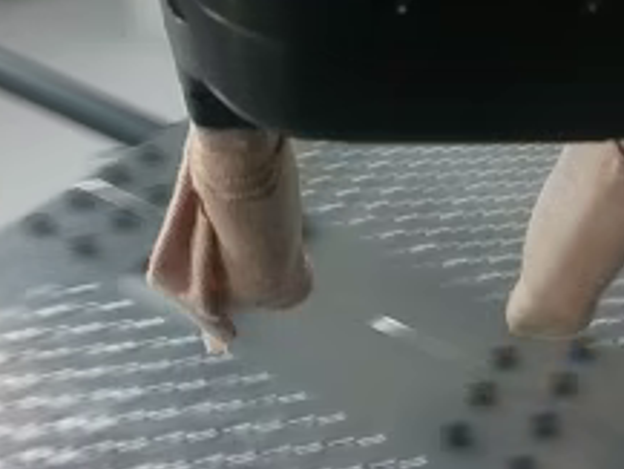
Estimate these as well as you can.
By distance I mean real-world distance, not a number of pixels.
how far is it the point at x=240, y=418 to the point at x=366, y=447
Answer:
About 56 mm, straight-line.
How far is the point at x=240, y=418 from me, looking through this camera?
Answer:
About 381 mm.
How much distance separates the camera from the point at x=424, y=456?
Answer:
About 373 mm from the camera.
i need the depth for the point at x=332, y=415
Answer:
It's about 386 mm away.
what depth is the point at x=366, y=447 at
Answer:
Maybe 374 mm.
How far away does the point at x=378, y=340 sit from the point where this was shot?
Answer:
The point at x=378, y=340 sits about 426 mm away.
Which one is deeper in the image, the point at x=104, y=410 or the point at x=116, y=30?
Answer:
Looks like the point at x=116, y=30.
How far off is the point at x=116, y=30 from the point at x=424, y=456?
Answer:
approx 1885 mm
